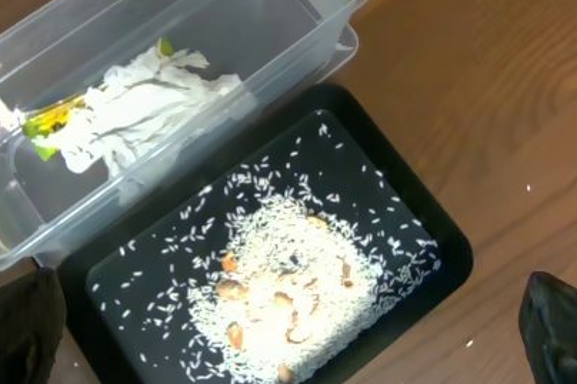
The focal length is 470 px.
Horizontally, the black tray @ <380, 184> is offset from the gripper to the right.
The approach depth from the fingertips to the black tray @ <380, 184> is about 27.4 centimeters.
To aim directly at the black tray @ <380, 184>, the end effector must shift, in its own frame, down.
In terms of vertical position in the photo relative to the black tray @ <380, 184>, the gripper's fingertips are further down.
